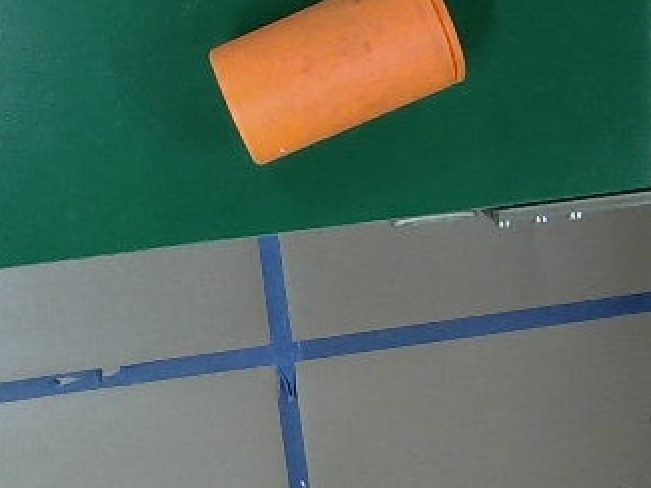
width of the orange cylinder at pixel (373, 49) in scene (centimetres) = 4.6
